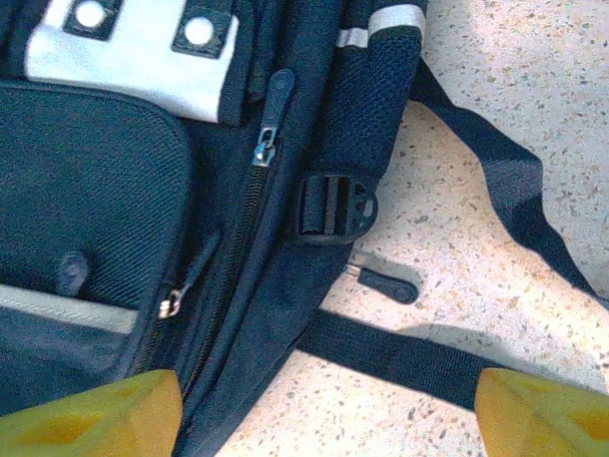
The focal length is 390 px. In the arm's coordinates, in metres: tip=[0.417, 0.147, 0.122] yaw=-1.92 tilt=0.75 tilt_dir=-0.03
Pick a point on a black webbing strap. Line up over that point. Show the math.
Black webbing strap: at (401, 356)
Where the gripper would land: (388, 365)
Gap right in the image: about 0.007 m
Gap up in the image: about 0.004 m
Image right, in the arm's axes = (cos(yaw), sin(yaw)) = (cos(-1.92), sin(-1.92)) = (-0.342, -0.940)
Image up, in the arm's axes = (-sin(yaw), cos(yaw)) = (0.940, -0.342)
Move = gap right * image right + gap up * image up = 0.007 * (-0.342, -0.940) + 0.004 * (0.940, -0.342) = (0.001, -0.008) m
New position = tip + move = (0.417, 0.147) + (0.001, -0.008) = (0.418, 0.139) m
Length of the move = sqrt(0.001^2 + (-0.008)^2) = 0.008 m
Lined up before moving (within 0.02 m)? 0.008 < 0.02, so yes
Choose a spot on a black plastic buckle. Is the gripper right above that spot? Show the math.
Black plastic buckle: at (336, 205)
Where the gripper would land: (388, 365)
Gap right in the image: about -0.013 m
Gap up in the image: about 0.068 m
Image right, in the arm's axes = (cos(yaw), sin(yaw)) = (cos(-1.92), sin(-1.92)) = (-0.342, -0.940)
Image up, in the arm's axes = (-sin(yaw), cos(yaw)) = (0.940, -0.342)
Move = gap right * image right + gap up * image up = -0.013 * (-0.342, -0.940) + 0.068 * (0.940, -0.342) = (0.068, -0.011) m
New position = tip + move = (0.417, 0.147) + (0.068, -0.011) = (0.485, 0.136) m
Length of the move = sqrt(0.068^2 + (-0.011)^2) = 0.069 m
Lined up (within 0.02 m)? 0.069 >= 0.02, so no
